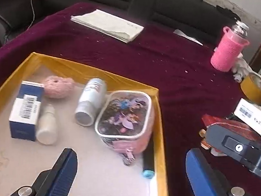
please estimate depth for the white carton at pixel 257,119 -> 34 centimeters
Estimate the distance from the camera to the small white bottle at pixel 48,125. -> 22 centimeters
